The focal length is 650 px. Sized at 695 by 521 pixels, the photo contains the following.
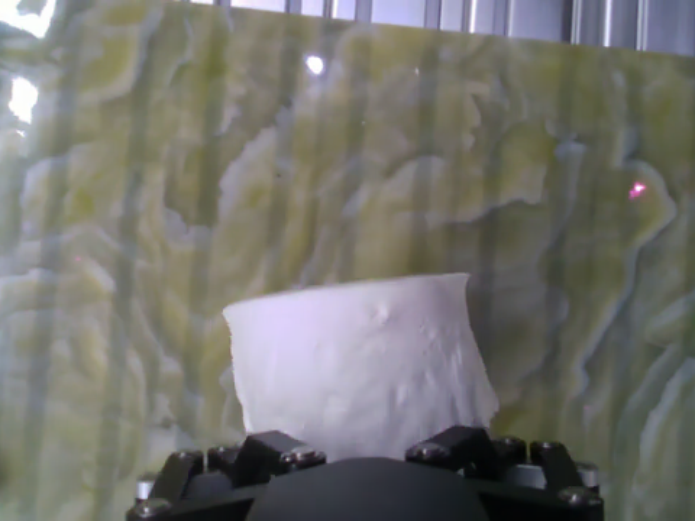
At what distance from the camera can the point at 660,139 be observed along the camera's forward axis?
37.4 centimetres

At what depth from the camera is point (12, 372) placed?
36.0 centimetres

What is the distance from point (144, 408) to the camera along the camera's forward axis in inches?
14.20

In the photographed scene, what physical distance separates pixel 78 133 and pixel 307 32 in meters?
0.138

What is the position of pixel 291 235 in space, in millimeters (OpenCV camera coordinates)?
(-31, -14, 367)

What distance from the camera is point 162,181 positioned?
366 mm

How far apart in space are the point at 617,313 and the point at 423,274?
114mm

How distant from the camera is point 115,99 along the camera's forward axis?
0.368 meters

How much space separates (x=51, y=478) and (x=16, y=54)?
9.07 inches

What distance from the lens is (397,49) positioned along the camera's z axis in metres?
0.373

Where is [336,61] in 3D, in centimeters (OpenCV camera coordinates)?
(-0.6, -11.3, 37.2)

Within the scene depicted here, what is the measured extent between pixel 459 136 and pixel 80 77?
213 millimetres

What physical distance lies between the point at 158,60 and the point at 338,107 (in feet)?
0.337

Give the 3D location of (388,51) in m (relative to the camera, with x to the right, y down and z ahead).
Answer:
(0.024, -0.120, 0.373)

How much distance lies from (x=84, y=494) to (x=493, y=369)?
23.1cm

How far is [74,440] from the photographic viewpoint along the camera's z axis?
0.359 m

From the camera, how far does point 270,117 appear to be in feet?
1.213

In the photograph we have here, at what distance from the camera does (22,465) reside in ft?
1.175
